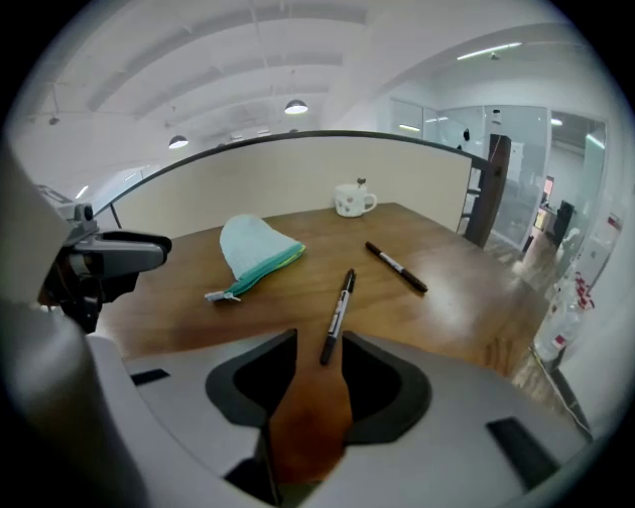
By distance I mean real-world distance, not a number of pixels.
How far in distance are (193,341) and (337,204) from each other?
0.47 m

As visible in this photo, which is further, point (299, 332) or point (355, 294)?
point (355, 294)

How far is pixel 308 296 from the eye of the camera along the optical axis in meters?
0.21

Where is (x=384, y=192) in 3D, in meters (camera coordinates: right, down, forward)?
(0.269, -0.251, 0.557)

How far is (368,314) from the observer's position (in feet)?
0.56

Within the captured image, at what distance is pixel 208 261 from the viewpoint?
1.019ft

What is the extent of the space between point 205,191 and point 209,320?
478mm

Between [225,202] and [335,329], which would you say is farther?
[225,202]

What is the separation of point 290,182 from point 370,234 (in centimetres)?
32.5

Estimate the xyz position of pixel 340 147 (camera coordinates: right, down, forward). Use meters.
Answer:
(0.076, -0.364, 0.455)

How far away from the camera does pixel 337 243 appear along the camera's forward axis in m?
0.33

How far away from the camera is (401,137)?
46.7cm

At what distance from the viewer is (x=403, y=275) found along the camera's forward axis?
0.22 metres

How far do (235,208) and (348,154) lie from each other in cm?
44.2

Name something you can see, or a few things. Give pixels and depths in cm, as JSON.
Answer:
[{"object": "black pen", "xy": [337, 313], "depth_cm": 17.1}]

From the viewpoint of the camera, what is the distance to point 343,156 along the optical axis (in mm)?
473

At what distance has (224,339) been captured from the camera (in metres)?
0.15

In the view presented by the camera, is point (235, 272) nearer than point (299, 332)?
No
